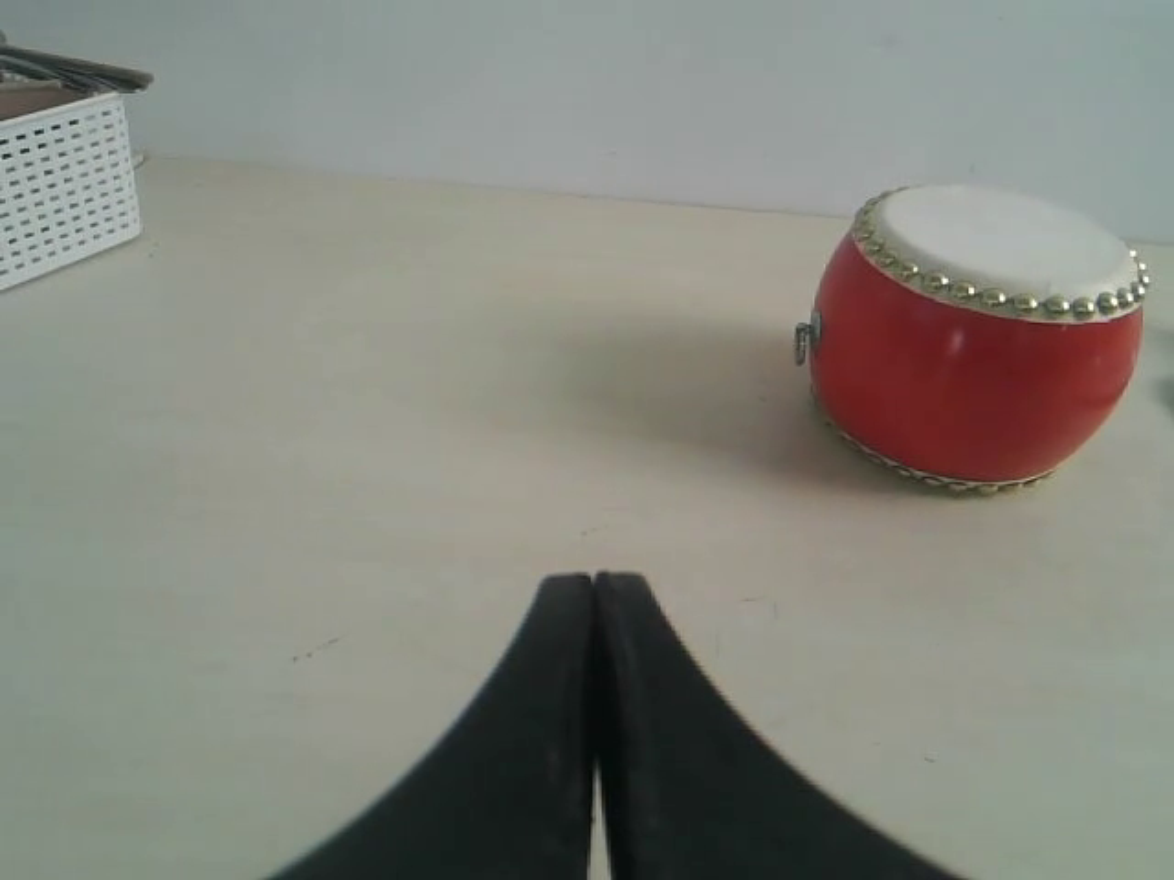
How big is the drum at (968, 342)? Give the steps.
True size ≈ 14.3 cm
Opposite edges: (904, 475), (1038, 200)
Size in pixels = √((1038 - 904)² + (475 - 200)²) = 306 px
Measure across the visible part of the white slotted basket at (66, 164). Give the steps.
True size ≈ 8.7 cm
Opposite edges: (52, 109), (71, 262)
Size in pixels = √((71 - 52)² + (262 - 109)²) = 154 px
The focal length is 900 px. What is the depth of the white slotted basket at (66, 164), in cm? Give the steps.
Depth = focal length · true size / size in pixels = 900 · 8.7 / 154 = 50.8 cm
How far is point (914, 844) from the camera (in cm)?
27.8
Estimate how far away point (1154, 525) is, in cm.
40.5
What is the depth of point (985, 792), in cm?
29.4
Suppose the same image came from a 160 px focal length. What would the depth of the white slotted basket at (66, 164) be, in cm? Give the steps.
Depth = focal length · true size / size in pixels = 160 · 8.7 / 154 = 9.0 cm
